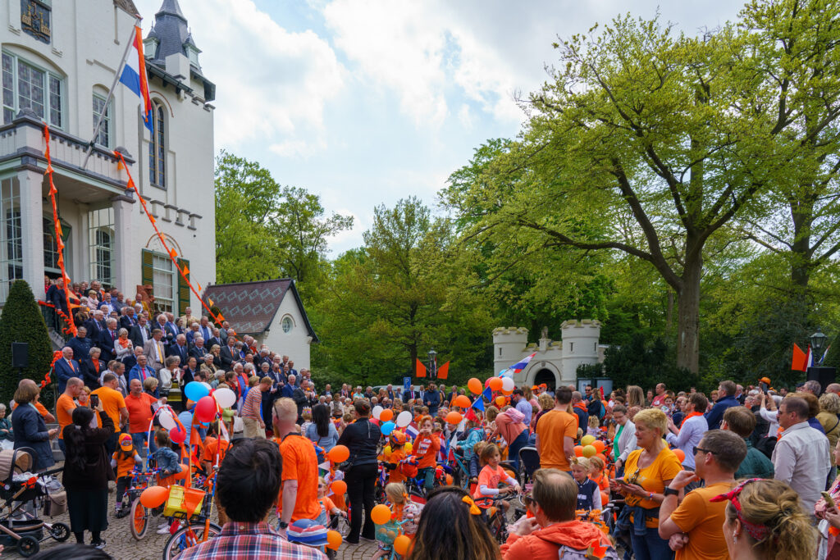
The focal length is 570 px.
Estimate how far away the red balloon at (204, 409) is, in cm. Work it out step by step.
Endpoints: (205, 396), (205, 423)
True size ~ 25.7 cm
Size in pixels = 423 - 396 = 27 px
Distance = focal length * true size / size in pixels = 570 * 25.7 / 27 = 542.6 cm
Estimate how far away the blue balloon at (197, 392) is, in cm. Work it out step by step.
Endpoints: (184, 389), (211, 388)
True size ~ 27.4 cm
Size in pixels = sqrt((211 - 184)**2 + (389 - 388)**2) = 27 px
Distance = focal length * true size / size in pixels = 570 * 27.4 / 27 = 578.4 cm
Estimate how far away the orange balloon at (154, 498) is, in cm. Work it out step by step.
Endpoints: (139, 497), (167, 497)
True size ~ 22.3 cm
Size in pixels = 167 - 139 = 28 px
Distance = focal length * true size / size in pixels = 570 * 22.3 / 28 = 454.0 cm
